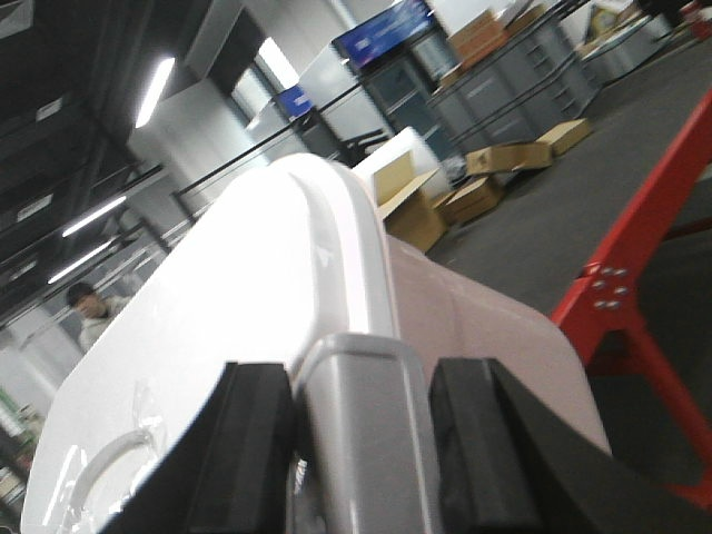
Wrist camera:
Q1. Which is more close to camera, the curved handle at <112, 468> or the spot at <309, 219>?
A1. spot at <309, 219>

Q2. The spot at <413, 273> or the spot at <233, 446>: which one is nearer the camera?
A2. spot at <233, 446>

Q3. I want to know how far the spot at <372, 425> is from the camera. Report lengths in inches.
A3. 3.9

